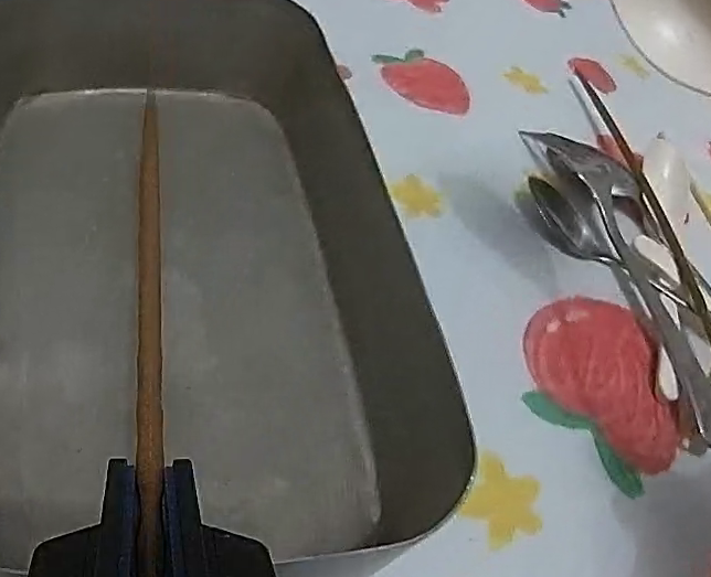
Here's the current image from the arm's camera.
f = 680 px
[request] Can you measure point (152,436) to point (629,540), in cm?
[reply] 17.3 cm.
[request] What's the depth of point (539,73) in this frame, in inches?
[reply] 15.0 in.
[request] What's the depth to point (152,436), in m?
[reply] 0.132 m.
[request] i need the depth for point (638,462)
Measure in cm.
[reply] 23.5 cm.
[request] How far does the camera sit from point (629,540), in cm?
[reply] 21.4 cm.
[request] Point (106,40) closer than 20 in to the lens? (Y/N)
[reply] Y.
